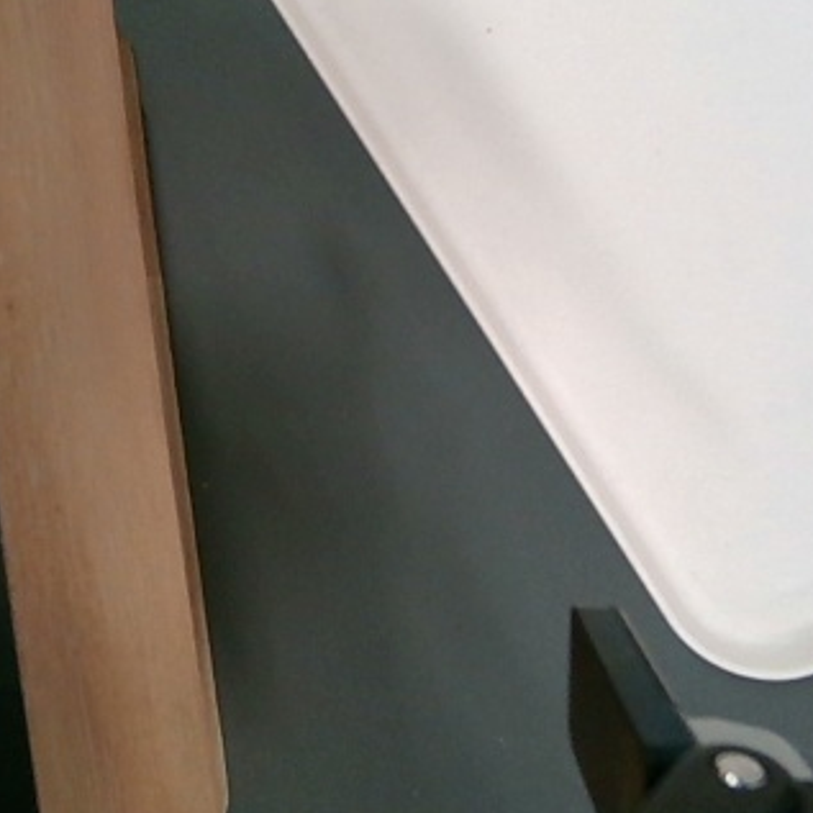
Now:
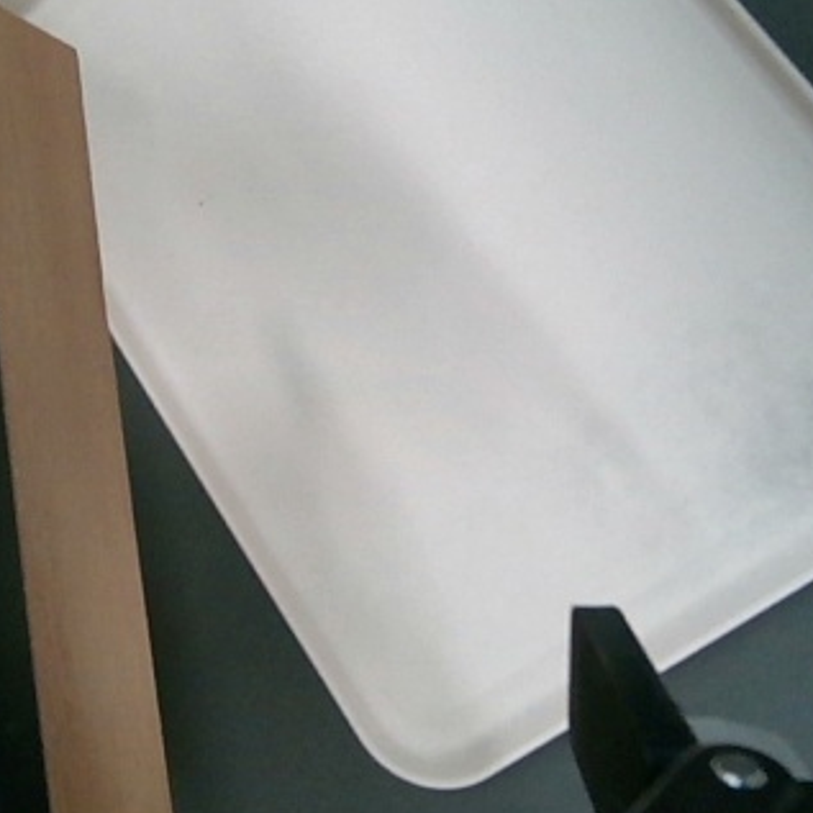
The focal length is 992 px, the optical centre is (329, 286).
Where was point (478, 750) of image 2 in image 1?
[803, 642]
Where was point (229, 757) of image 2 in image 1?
[507, 633]
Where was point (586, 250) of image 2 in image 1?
out of view
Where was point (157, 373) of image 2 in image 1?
[434, 223]
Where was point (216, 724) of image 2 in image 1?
[494, 599]
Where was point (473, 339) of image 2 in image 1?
out of view
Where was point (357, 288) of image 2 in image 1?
[680, 129]
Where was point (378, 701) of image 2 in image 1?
[685, 584]
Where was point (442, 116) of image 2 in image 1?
out of view
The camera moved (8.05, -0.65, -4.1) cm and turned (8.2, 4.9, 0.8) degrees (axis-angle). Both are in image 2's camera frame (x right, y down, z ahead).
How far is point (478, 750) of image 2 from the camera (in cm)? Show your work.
Match in image 1: (803, 642)
Lens distortion: small
Without the rotation = (803, 642) rotated by (-8.2, -4.9, -0.8) degrees = (734, 788)
Parallax in x = 734 - 478 = 256 px
Pixels from centre = 734 - 329 = 405 px
Depth = (focal length × move right - pixels from centre × move ahead) / parallax = (992 × 8.05 - 405 × (-4.1)) / 256 = (7985.6 - (-1660.5)) / 256 = 9646.1 / 256 = 37.7 cm
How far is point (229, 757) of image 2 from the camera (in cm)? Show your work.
Match in image 1: (507, 633)
Lens distortion: small
Without the rotation = (507, 633) rotated by (-8.2, -4.9, -0.8) degrees = (435, 794)
Parallax in x = 435 - 229 = 206 px
Pixels from centre = 435 - 329 = 106 px
Depth = (focal length × move right - pixels from centre × move ahead) / parallax = (992 × 8.05 - 106 × (-4.1)) / 206 = (7985.6 - (-434.6)) / 206 = 8420.2 / 206 = 40.9 cm
